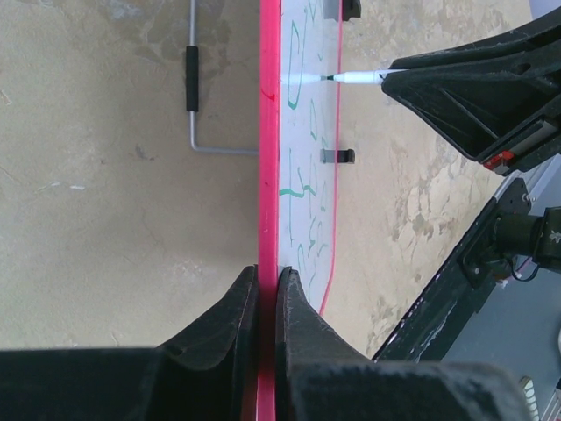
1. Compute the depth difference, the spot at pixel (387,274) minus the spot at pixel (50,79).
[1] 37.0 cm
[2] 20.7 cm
[2]
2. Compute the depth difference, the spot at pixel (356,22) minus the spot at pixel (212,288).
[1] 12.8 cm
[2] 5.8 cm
[2]
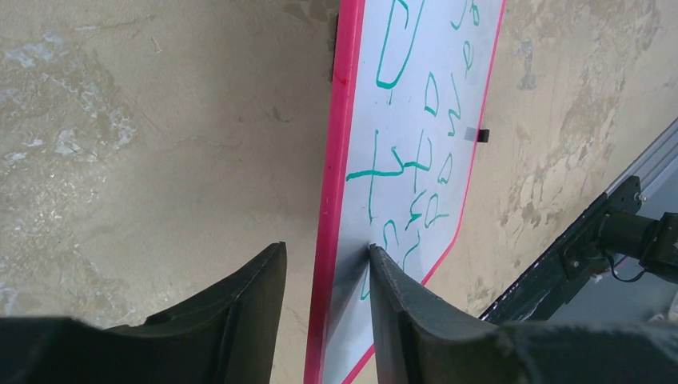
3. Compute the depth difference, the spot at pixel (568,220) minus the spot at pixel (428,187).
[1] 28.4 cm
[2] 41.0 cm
[1]
